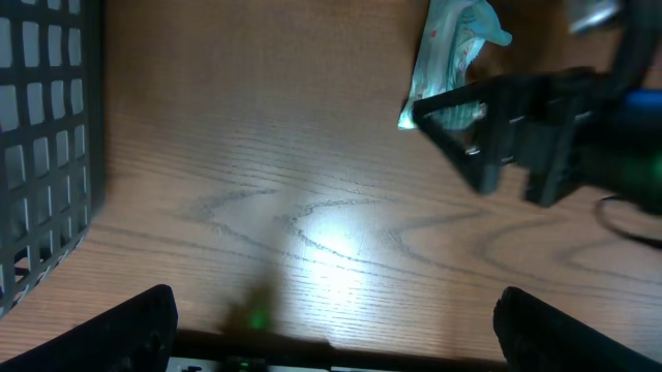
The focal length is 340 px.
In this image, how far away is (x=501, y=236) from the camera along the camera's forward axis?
0.360 meters

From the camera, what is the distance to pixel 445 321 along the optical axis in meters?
0.398

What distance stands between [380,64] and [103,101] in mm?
257

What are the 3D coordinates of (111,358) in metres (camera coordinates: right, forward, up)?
(-0.048, 0.072, -0.037)

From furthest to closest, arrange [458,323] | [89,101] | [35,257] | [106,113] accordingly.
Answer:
1. [458,323]
2. [106,113]
3. [89,101]
4. [35,257]

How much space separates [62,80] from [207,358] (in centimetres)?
31.4

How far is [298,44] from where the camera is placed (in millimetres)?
294

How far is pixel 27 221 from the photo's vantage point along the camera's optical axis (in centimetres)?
22.5

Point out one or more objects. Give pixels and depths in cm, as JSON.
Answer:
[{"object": "basket", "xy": [41, 155], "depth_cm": 22.8}, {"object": "teal packet", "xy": [450, 62], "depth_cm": 25.9}]

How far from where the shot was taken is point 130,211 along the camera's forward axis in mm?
346

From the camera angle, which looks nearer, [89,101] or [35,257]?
[35,257]

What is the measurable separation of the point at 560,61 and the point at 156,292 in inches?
14.09

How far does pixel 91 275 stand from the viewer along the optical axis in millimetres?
372

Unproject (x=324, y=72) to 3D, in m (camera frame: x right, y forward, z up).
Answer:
(-0.009, 0.302, 0.103)

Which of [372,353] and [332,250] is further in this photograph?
[372,353]

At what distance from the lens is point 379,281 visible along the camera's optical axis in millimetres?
378

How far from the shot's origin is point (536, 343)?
0.078 metres

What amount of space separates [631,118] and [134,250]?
1.393 feet
